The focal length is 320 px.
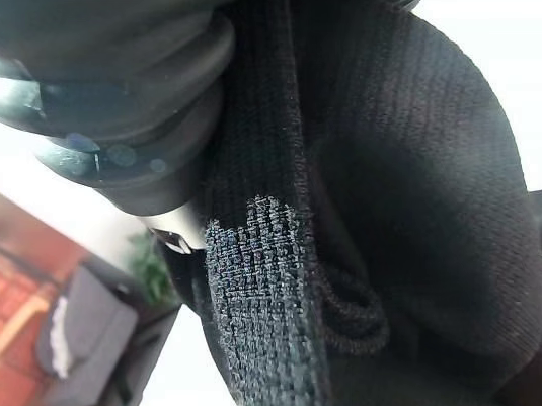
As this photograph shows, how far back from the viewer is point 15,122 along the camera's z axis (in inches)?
2.31

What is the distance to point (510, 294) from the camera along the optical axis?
0.220ft

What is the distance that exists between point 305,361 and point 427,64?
0.060 m

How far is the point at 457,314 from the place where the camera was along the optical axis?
6.9cm

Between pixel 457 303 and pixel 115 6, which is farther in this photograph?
pixel 457 303

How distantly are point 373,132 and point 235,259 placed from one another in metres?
0.036

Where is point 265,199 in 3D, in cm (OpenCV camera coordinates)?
(-0.1, -0.1, 6.1)

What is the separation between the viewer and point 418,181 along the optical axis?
0.063m

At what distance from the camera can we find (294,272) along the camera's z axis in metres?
0.061

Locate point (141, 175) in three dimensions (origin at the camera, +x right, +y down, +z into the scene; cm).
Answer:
(-2.6, -0.5, 6.2)

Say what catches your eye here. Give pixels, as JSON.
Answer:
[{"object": "knit black cloth", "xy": [385, 250]}]

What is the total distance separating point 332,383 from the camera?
0.202ft

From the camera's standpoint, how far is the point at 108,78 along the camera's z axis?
5.3cm

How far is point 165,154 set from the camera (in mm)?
61

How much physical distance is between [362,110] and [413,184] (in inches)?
0.68
